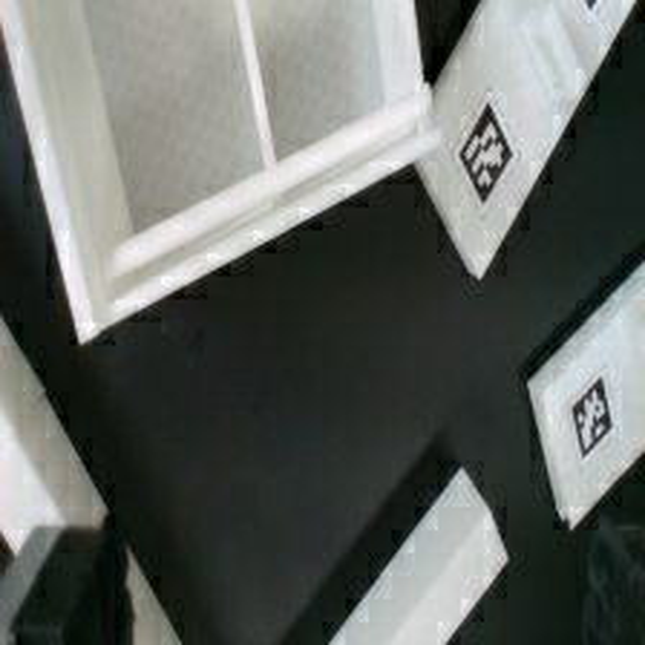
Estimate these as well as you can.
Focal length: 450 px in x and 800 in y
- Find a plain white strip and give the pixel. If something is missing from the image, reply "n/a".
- (433, 577)
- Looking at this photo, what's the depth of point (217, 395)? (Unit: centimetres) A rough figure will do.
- about 23 centimetres
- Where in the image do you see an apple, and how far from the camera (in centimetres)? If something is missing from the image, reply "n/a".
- n/a
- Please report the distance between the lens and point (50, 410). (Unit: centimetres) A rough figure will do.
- about 21 centimetres
